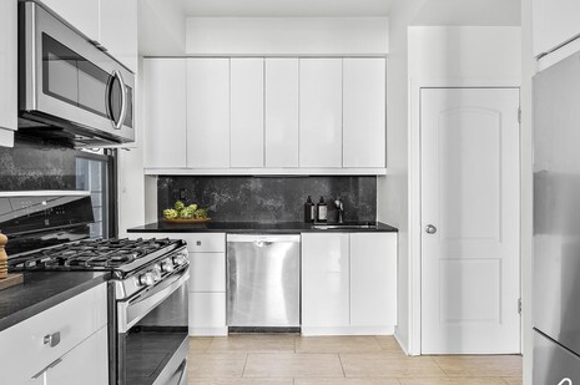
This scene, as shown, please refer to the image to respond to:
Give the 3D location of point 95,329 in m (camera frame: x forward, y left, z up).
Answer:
(1.69, 0.67, -0.47)

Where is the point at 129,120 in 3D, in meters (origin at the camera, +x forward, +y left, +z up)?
(2.63, 0.85, 0.38)

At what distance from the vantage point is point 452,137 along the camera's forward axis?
359cm

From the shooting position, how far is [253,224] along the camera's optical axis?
445cm

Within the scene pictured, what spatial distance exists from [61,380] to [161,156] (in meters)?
2.94

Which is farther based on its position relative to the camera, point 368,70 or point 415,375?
point 368,70

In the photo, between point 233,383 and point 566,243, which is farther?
point 233,383

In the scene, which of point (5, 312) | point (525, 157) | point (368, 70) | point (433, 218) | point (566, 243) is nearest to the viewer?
point (5, 312)

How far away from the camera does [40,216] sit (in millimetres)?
2369

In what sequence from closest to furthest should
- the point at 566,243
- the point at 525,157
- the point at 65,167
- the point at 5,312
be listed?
the point at 5,312 → the point at 566,243 → the point at 525,157 → the point at 65,167

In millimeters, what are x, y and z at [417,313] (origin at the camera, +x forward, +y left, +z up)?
(3579, -919, -876)

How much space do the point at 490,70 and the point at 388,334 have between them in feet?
7.14

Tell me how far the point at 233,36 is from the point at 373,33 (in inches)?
46.0

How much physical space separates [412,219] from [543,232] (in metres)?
1.94

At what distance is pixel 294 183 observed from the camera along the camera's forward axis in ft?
15.1

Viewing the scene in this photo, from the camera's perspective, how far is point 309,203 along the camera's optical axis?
4.52m

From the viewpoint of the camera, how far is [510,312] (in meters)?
3.62

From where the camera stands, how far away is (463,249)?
142 inches

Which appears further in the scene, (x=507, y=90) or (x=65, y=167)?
(x=507, y=90)

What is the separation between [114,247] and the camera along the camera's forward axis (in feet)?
8.01

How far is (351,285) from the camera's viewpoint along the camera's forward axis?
396cm

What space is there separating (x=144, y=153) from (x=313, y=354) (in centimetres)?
216

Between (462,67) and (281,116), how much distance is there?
1.48 m
